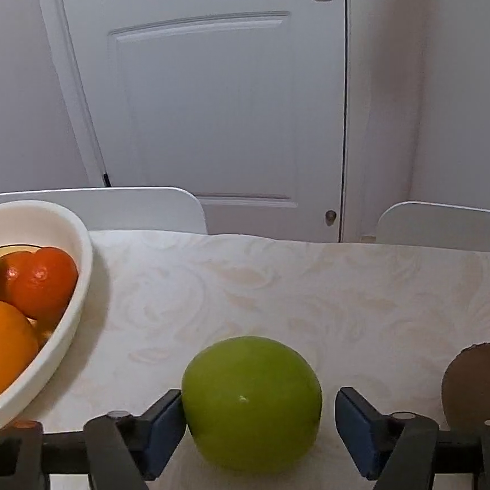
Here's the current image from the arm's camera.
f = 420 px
With the gripper opened to 11 centimetres, will the loose green apple fit between the fingers? Yes or no?
yes
Order the loose green apple and the white door by distance to the camera: which is closest?
loose green apple
Guess how far the white bowl is from the lens. In centimeters, please.
19.6
